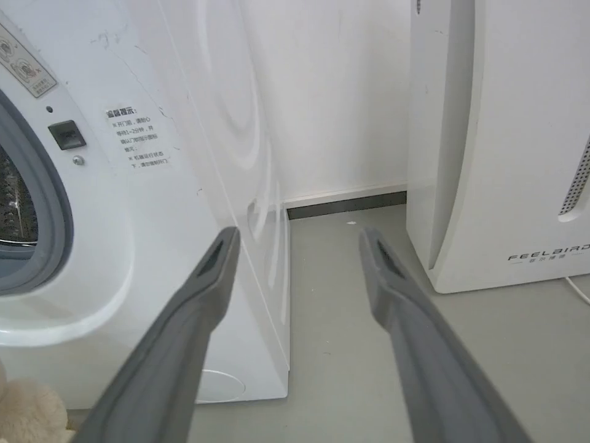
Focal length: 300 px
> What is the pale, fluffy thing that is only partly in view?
It looks like part of a cream-coloured soft toy, though too little shows to be sure.
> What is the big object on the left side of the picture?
It is a white front-loading washing machine.
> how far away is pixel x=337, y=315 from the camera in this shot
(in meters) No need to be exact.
0.62
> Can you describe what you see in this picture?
Beyond my two grey gripper fingers, a white front-loading washing machine and another white appliance stand on a grey floor against a white wall, with part of something fluffy at the lower left.
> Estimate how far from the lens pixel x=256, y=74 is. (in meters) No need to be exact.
0.70
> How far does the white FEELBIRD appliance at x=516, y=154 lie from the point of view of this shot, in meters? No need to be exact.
0.40
